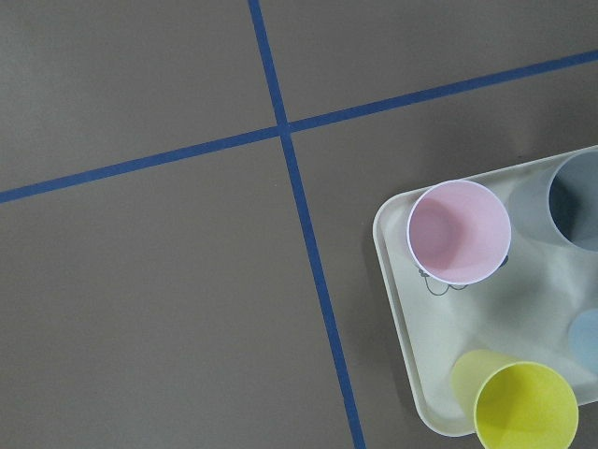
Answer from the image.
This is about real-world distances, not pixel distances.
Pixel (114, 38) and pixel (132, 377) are 0.316 meters apart.
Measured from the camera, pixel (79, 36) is 0.409 meters away.
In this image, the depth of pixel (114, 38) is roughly 0.409 meters.
